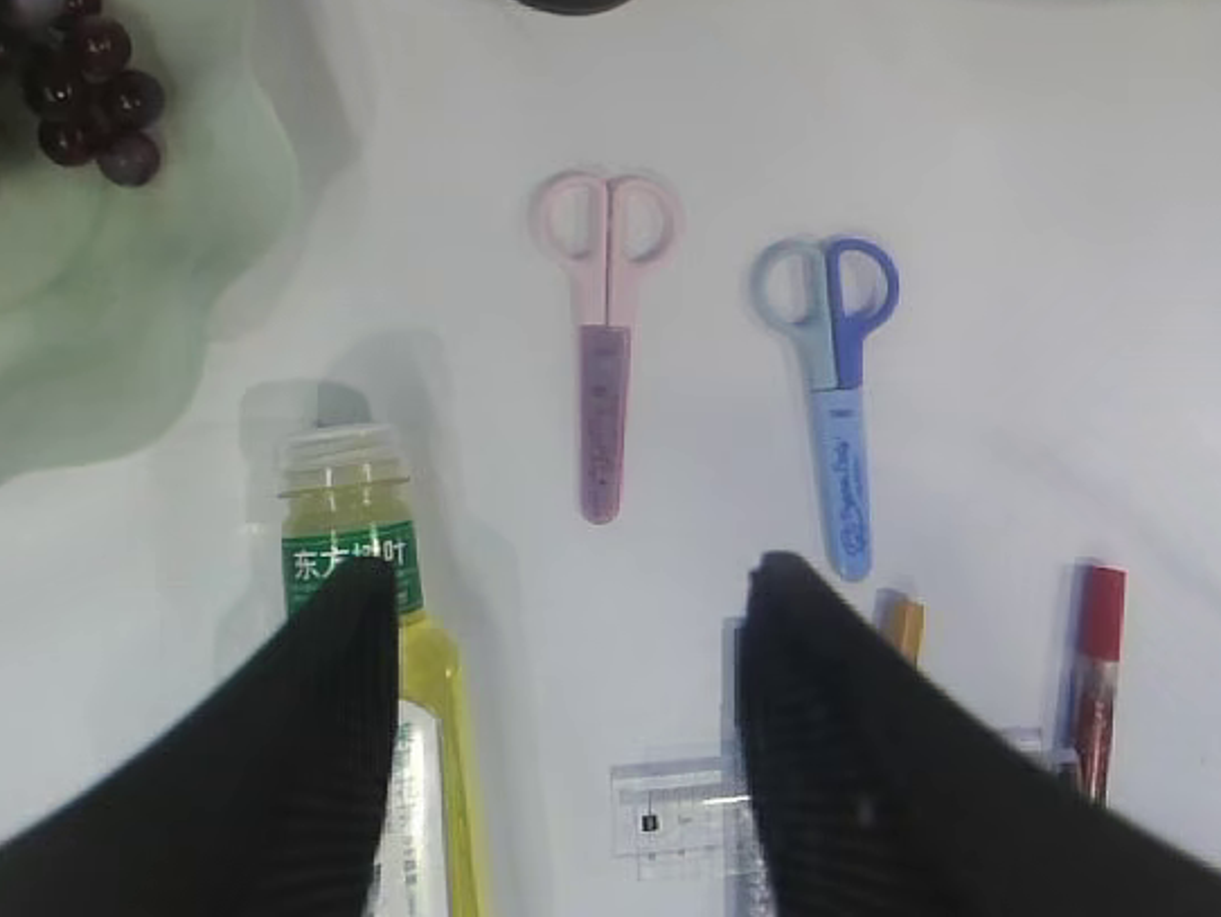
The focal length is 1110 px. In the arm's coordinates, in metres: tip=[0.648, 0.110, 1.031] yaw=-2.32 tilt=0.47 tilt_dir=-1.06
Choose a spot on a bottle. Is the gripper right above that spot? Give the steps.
Bottle: pixel (350, 512)
Spot straight below the gripper: (442, 493)
Offset right in the picture ≈ -0.030 m
Offset up in the picture ≈ -0.003 m
Picture right, in the arm's axes = (cos(yaw), sin(yaw)) = (cos(-2.32), sin(-2.32)) = (-0.681, -0.732)
Picture up, in the arm's axes = (-sin(yaw), cos(yaw)) = (0.732, -0.681)
Move = offset right × picture right + offset up × picture up = -0.030 × (-0.681, -0.732) + (-0.003) × (0.732, -0.681) = (0.018, 0.024) m
Goal = tip + move = (0.648, 0.110) + (0.018, 0.024) = (0.666, 0.134) m
Distance to move = √(0.018² + 0.024²) = 0.030 m
Lined up (within 0.02 m)? 0.030 ≥ 0.02, so no
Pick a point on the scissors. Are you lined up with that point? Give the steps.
Scissors: pixel (604, 273)
Spot straight below the gripper: (442, 493)
Offset right in the picture ≈ 0.057 m
Offset up in the picture ≈ 0.077 m
Picture right, in the arm's axes = (cos(yaw), sin(yaw)) = (cos(-2.32), sin(-2.32)) = (-0.681, -0.732)
Picture up, in the arm's axes = (-sin(yaw), cos(yaw)) = (0.732, -0.681)
Move = offset right × picture right + offset up × picture up = 0.057 × (-0.681, -0.732) + 0.077 × (0.732, -0.681) = (0.018, -0.094) m
Goal = tip + move = (0.648, 0.110) + (0.018, -0.094) = (0.666, 0.016) m
Distance to move = √(0.018² + (-0.094)²) = 0.096 m
Lined up (within 0.02 m)? 0.096 ≥ 0.02, so no
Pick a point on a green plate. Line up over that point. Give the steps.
Green plate: pixel (19, 332)
Spot straight below the gripper: (442, 493)
Offset right in the picture ≈ -0.137 m
Offset up in the picture ≈ 0.052 m
Picture right, in the arm's axes = (cos(yaw), sin(yaw)) = (cos(-2.32), sin(-2.32)) = (-0.681, -0.732)
Picture up, in the arm's axes = (-sin(yaw), cos(yaw)) = (0.732, -0.681)
Move = offset right × picture right + offset up × picture up = -0.137 × (-0.681, -0.732) + 0.052 × (0.732, -0.681) = (0.131, 0.065) m
Goal = tip + move = (0.648, 0.110) + (0.131, 0.065) = (0.779, 0.175) m
Distance to move = √(0.131² + 0.065²) = 0.146 m
Lined up to begin with (within 0.02 m)? 0.146 ≥ 0.02, so no
